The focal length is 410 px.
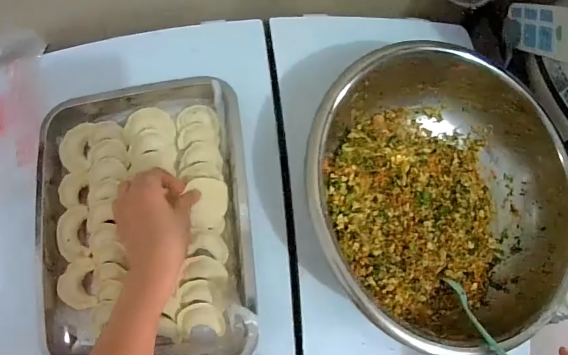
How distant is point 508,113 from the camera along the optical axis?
546mm

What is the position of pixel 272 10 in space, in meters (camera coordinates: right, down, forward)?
(-0.011, -0.281, 0.649)

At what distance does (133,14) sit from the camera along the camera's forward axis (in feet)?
2.018

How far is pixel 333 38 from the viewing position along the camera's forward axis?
0.576 meters

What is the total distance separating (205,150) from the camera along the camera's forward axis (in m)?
0.504

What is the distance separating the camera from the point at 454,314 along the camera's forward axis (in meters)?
0.452

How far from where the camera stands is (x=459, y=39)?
1.980 feet

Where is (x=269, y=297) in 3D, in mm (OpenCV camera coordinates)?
(-16, 147, 488)

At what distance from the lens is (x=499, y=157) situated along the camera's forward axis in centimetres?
53.3

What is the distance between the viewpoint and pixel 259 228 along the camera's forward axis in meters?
0.500

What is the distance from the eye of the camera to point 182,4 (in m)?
0.633

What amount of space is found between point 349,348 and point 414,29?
0.477 m

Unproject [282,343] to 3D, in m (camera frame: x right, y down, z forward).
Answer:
(0.002, 0.197, 0.463)
